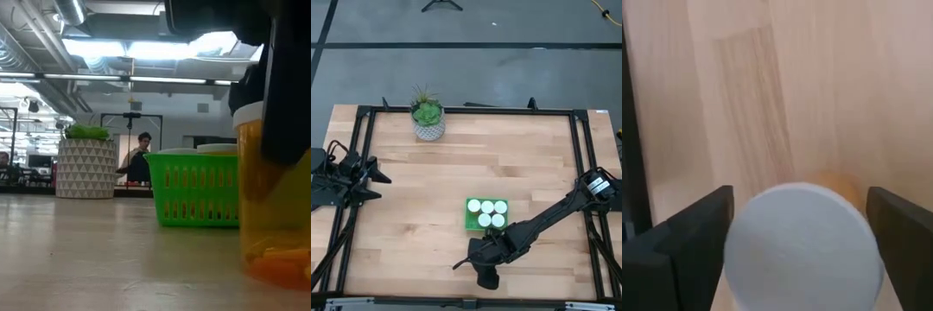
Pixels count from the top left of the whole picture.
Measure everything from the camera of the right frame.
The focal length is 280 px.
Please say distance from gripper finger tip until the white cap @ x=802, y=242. Approximately 3.5 cm
